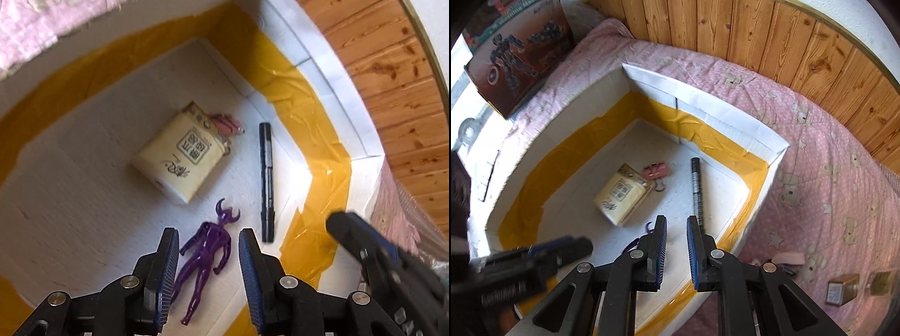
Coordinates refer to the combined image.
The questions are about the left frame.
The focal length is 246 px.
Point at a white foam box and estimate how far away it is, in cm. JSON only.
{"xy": [288, 12], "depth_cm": 17.2}
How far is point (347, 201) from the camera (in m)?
0.208
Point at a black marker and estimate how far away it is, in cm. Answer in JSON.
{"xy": [266, 179], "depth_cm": 26.0}
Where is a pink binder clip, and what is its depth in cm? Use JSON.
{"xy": [227, 123], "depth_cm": 24.9}
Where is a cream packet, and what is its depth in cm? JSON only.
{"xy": [179, 156], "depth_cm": 19.1}
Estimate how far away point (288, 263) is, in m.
0.207
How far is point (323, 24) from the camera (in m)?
0.391
